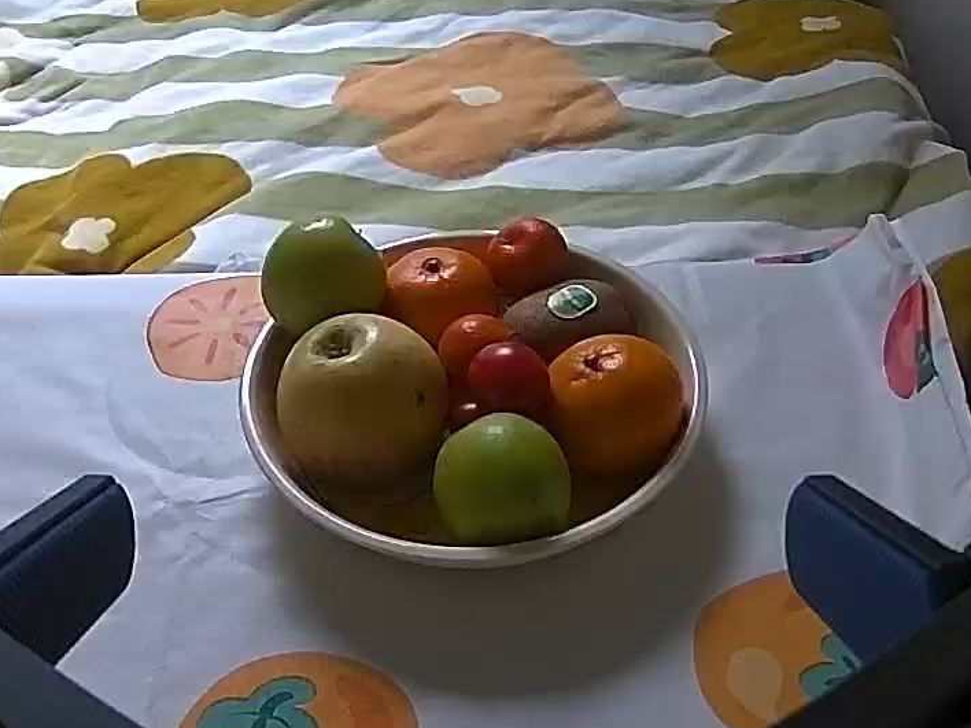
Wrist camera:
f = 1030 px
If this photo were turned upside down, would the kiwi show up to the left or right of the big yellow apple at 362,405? Left.
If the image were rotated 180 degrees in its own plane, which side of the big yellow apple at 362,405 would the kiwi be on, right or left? Left.
